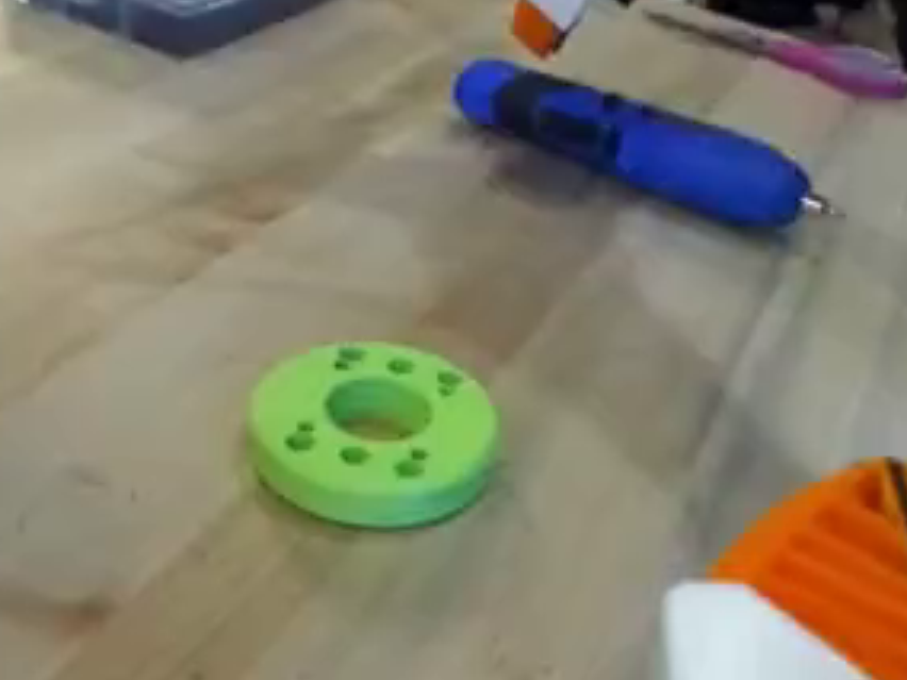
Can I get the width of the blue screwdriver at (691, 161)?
41 millimetres

